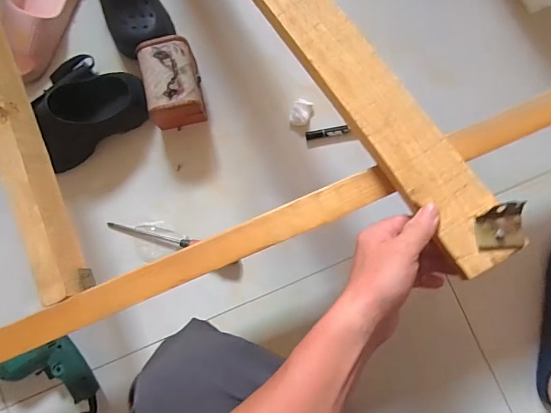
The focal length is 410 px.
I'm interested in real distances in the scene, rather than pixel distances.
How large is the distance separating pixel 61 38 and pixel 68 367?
1.913 ft

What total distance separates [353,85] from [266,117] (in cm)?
29.7

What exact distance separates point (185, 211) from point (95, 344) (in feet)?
0.90

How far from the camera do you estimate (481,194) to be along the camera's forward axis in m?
0.42

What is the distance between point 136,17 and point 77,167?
0.28 metres

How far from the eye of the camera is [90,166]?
735 mm

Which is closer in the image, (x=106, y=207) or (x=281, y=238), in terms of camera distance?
(x=281, y=238)

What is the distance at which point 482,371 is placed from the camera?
2.359 ft

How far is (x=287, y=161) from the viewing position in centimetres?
74.3

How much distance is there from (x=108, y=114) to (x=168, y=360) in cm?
44.6

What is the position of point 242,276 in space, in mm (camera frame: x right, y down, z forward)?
(-59, 123, 714)

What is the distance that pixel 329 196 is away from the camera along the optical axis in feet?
1.55

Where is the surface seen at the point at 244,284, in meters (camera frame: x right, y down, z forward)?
(-0.055, 0.136, 0.716)

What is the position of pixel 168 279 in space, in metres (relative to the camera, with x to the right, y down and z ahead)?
(-0.122, 0.083, 0.460)

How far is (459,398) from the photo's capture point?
716mm

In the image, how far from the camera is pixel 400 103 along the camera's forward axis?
448 mm

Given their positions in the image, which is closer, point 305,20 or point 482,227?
point 482,227

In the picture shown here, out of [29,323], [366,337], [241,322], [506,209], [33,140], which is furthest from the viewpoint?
[241,322]

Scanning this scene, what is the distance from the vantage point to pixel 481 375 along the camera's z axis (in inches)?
28.27

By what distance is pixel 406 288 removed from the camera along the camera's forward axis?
1.243 ft

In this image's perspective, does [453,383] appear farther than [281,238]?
Yes

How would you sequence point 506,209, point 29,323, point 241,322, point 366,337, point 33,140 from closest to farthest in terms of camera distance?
point 366,337
point 506,209
point 29,323
point 33,140
point 241,322

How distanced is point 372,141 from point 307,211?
104mm
